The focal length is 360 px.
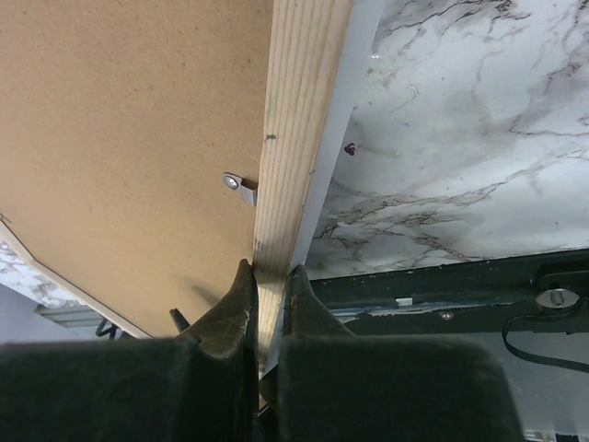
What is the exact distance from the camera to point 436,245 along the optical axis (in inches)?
11.24

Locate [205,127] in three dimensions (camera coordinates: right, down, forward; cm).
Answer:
(-2.9, -3.1, 11.6)

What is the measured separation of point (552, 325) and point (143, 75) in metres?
0.39

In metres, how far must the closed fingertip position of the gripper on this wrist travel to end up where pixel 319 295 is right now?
0.25

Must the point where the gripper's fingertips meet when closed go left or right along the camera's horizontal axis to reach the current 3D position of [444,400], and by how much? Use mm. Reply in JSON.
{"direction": "right", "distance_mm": 18}

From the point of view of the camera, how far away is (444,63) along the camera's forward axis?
6.91 inches

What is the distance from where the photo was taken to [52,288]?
0.56m

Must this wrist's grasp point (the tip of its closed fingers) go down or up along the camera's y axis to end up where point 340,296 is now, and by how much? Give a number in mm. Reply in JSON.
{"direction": "down", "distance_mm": 58}

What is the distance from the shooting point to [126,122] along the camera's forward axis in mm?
127

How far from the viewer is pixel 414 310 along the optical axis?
369 millimetres

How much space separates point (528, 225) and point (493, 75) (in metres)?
0.12

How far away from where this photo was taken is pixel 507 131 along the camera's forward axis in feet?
0.65

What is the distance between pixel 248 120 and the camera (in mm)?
108

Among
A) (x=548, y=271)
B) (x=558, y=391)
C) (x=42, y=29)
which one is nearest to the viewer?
(x=42, y=29)

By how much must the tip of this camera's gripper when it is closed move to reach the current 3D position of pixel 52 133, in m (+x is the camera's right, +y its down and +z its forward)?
(-0.097, -0.057, 0.001)

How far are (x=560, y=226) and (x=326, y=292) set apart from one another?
0.22m

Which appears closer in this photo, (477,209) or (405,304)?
(477,209)

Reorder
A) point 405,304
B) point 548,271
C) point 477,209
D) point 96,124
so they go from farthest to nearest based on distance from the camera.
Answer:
point 405,304 → point 548,271 → point 477,209 → point 96,124

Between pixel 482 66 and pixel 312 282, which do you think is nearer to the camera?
pixel 482 66

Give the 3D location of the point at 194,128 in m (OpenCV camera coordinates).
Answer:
(-0.034, -0.031, 0.118)

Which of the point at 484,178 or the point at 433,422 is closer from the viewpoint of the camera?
the point at 433,422

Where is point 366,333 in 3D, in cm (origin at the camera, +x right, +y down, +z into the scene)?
(8.3, 13.2, 43.2)

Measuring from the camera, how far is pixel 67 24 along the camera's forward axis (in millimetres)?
108

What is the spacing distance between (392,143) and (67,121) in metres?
0.17

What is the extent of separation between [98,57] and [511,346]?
0.44 metres

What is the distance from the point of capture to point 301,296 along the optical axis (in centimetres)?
10.2

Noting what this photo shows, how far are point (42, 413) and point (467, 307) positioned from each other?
368 millimetres
